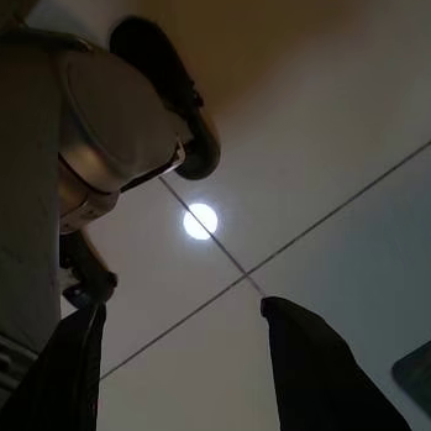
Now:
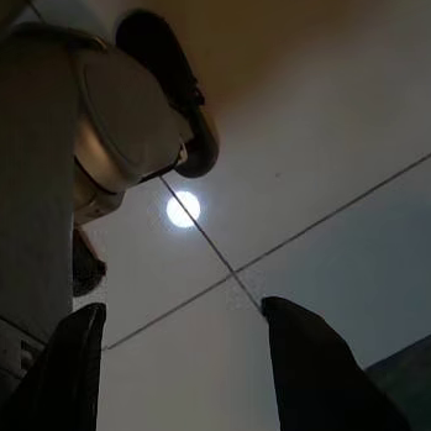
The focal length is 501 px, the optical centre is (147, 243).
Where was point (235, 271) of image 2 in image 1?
[247, 272]
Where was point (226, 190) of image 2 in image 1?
[233, 190]
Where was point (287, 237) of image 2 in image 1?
[296, 234]
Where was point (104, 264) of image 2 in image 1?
[114, 275]
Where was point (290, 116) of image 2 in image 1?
[289, 111]
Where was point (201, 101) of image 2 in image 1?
[200, 103]
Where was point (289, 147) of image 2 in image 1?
[291, 142]
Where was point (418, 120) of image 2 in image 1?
[419, 104]
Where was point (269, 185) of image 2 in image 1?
[274, 183]
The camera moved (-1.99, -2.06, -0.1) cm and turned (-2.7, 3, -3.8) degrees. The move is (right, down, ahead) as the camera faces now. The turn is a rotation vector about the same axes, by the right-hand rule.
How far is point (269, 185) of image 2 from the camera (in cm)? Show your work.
Match in image 1: (274, 183)
Lens distortion: small
Corrected for the turn = (274, 183) rotated by (2.7, -3, 3.8) degrees = (252, 167)
Parallax in y = 167 - 185 = -18 px
Pixels from centre = 167 - 243 = -76 px
Depth = (focal length × move down - pixels from centre × move ahead) / parallax = (501 × (-2.06) - (-76) × (-0.1)) / (-18) = (-1032.06 - 7.6) / (-18) = -1039.66 / (-18) = 57.8 cm
